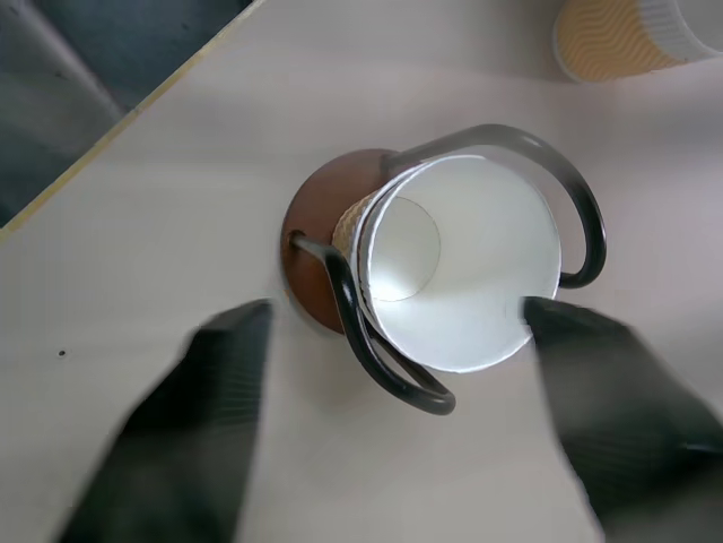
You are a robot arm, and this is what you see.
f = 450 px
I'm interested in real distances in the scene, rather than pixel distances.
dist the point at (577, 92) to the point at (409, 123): 117 mm
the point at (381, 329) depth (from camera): 149 mm
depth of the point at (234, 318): 86 mm
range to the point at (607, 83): 284 mm
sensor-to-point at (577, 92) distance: 279 mm
